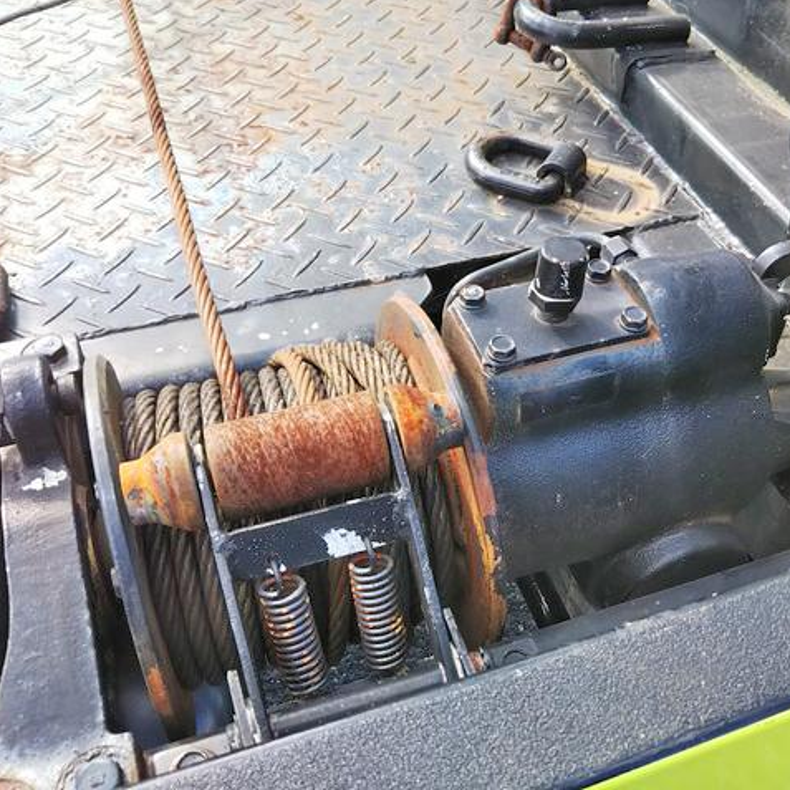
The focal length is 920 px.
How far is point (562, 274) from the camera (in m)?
0.537
